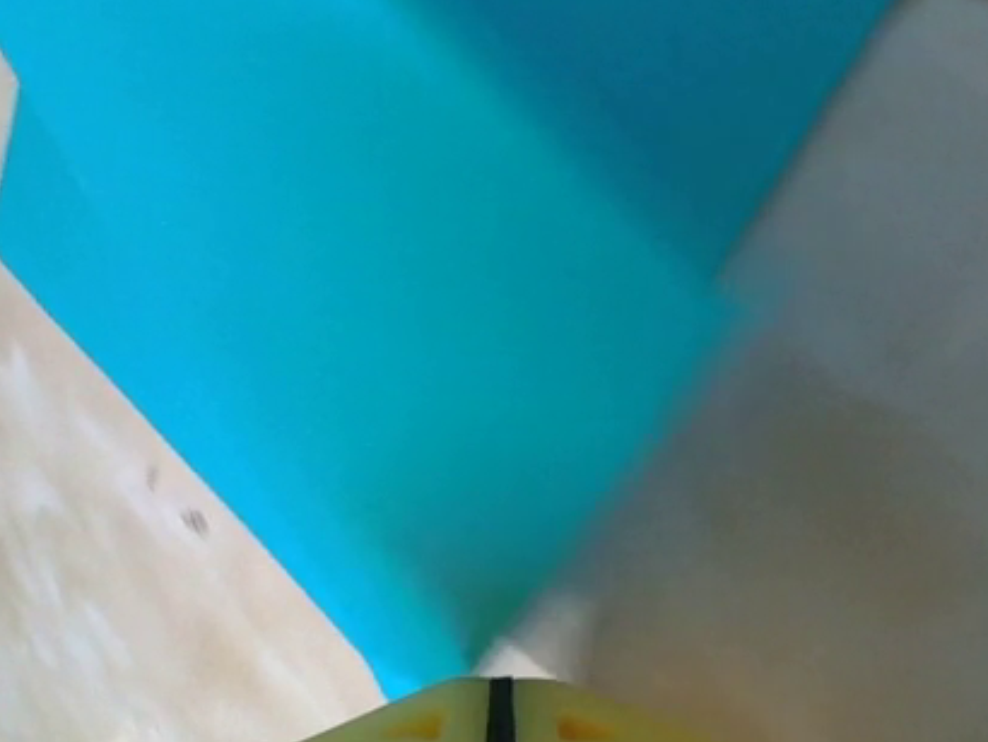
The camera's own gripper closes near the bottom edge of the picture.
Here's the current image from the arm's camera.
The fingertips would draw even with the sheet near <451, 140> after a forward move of 0.8 inches.
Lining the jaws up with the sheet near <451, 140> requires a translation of 0.2 inches to the left and 2.1 inches up.
